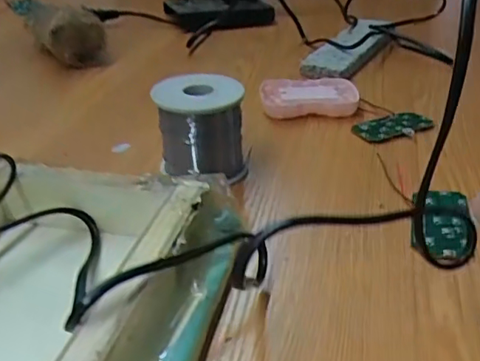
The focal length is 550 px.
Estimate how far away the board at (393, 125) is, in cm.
49.1
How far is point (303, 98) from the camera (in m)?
0.510
